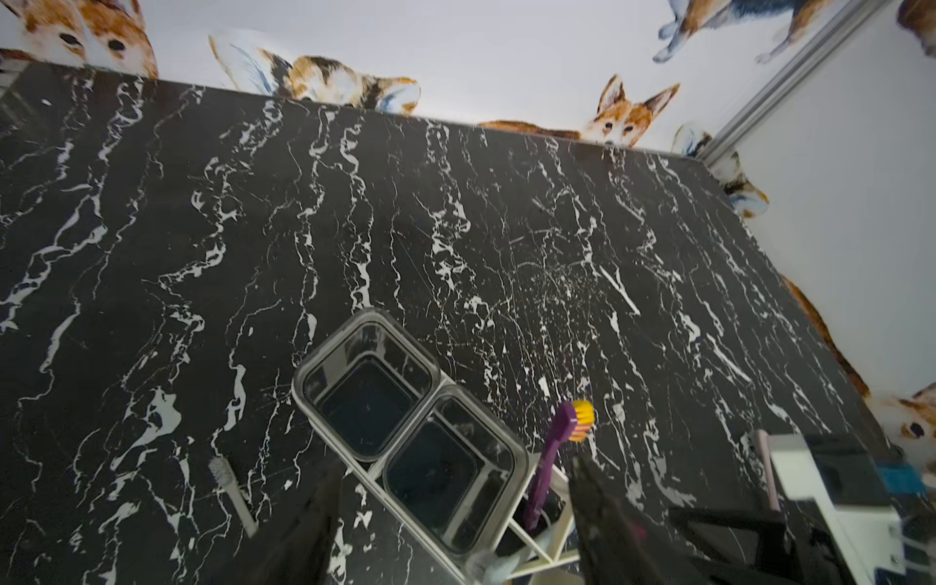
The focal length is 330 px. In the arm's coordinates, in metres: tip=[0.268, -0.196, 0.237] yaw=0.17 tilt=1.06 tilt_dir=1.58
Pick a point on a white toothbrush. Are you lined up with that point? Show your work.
White toothbrush: pixel (219, 466)
Spot straight below the gripper: (399, 491)
Error right in the picture ≈ -0.127 m
Error up in the picture ≈ 0.017 m
Picture right, in the arm's axes = (cos(yaw), sin(yaw)) = (cos(0.17), sin(0.17)) = (0.986, 0.169)
Picture up, in the arm's axes = (-sin(yaw), cos(yaw)) = (-0.169, 0.986)
Move = error right × picture right + error up × picture up = -0.127 × (0.986, 0.169) + 0.017 × (-0.169, 0.986) = (-0.128, -0.005) m
Target = tip + move = (0.268, -0.196) + (-0.128, -0.005) = (0.140, -0.201) m
Distance to move = √((-0.128)² + (-0.005)²) = 0.128 m
Lined up (within 0.02 m)? 0.128 ≥ 0.02, so no
